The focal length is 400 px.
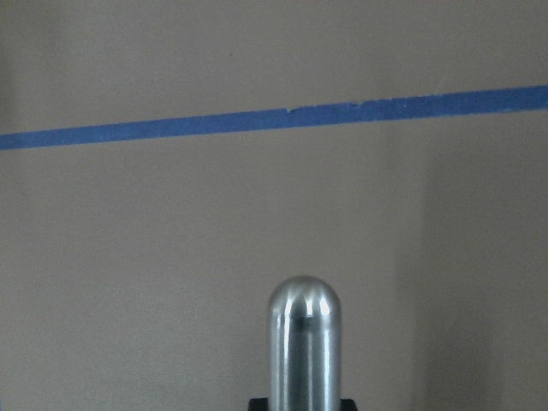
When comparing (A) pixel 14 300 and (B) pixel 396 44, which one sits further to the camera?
(A) pixel 14 300

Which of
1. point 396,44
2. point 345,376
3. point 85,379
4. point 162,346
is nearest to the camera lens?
point 396,44

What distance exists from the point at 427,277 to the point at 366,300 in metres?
0.031

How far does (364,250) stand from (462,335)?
5.9 cm

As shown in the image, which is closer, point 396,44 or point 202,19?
point 396,44

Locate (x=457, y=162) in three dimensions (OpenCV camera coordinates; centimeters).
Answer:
(8.1, -2.0, 17.5)

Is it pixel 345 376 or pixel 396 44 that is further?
pixel 345 376

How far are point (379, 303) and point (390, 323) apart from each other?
0.035 ft

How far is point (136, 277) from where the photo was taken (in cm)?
23.7

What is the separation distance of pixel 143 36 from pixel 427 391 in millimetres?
233

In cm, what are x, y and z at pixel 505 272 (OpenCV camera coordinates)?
(10.2, 2.9, 17.5)

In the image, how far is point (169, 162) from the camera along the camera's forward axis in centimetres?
22.0

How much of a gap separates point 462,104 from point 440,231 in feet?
0.186

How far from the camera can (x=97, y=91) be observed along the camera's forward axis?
0.750ft

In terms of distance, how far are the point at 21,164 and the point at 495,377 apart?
291mm

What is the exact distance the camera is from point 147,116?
221 mm

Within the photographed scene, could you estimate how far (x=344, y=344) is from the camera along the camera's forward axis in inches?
7.88

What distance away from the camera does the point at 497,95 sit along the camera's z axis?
0.167 m

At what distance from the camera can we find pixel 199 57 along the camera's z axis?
207 mm

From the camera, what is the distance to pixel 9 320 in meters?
0.276

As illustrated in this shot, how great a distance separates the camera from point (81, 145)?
0.237 m

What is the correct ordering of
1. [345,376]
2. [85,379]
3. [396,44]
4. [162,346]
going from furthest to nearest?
[85,379] → [162,346] → [345,376] → [396,44]

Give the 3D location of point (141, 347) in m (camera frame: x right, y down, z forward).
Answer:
(-0.081, 0.085, 0.243)
